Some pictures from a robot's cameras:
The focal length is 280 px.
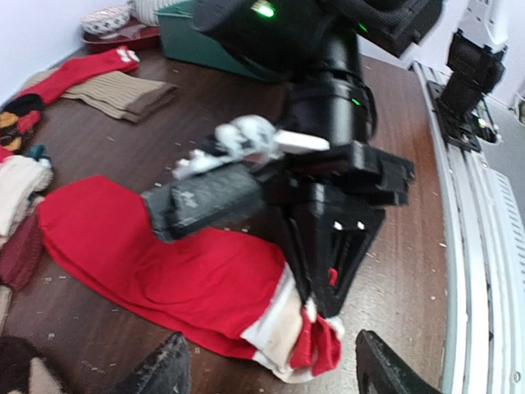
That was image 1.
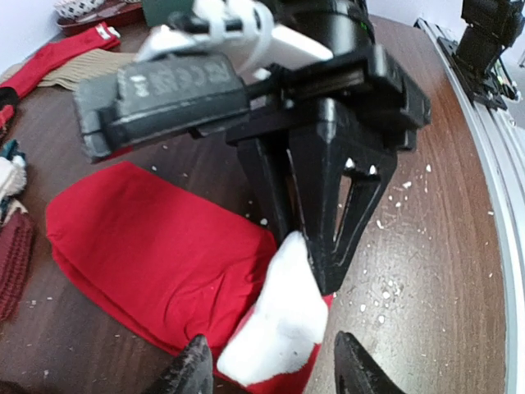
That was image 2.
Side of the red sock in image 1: left.
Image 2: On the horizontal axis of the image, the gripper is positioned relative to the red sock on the right.
